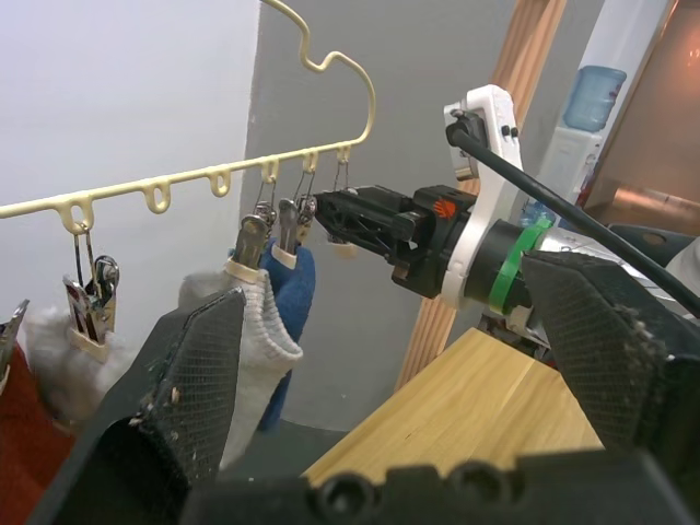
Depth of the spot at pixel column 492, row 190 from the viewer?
Approximately 22.2 centimetres.

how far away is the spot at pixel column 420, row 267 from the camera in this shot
It's roughly 24.1 centimetres from the lens.

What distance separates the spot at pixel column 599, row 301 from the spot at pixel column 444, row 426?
Approximately 42.5 centimetres.

